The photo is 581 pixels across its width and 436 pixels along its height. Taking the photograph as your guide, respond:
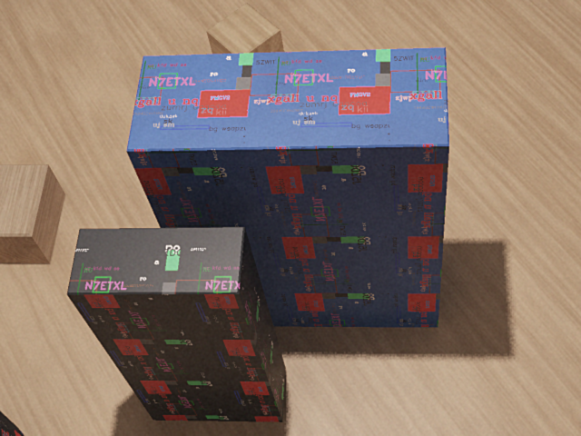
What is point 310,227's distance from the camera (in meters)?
0.51

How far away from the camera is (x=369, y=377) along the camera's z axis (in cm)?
59.8

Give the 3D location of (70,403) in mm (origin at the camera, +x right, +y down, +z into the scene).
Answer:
(-143, 120, 611)

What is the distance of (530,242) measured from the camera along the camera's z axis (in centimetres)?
63.5

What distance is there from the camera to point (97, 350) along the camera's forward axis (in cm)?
62.9

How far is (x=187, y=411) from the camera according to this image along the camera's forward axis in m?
0.58

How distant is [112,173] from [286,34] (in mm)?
181

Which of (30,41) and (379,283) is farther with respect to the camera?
(30,41)

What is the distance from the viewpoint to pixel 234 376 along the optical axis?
52.6 cm

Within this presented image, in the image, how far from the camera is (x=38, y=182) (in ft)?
2.15

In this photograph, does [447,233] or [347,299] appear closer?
[347,299]

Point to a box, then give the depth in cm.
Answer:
(182, 320), 46.5 cm

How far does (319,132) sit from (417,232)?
3.70 inches

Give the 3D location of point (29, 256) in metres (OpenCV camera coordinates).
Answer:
(-0.183, 0.027, 0.659)

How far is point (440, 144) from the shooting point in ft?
1.44

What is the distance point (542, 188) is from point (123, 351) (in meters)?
0.32

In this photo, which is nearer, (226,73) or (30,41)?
(226,73)

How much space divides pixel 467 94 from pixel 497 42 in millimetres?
57
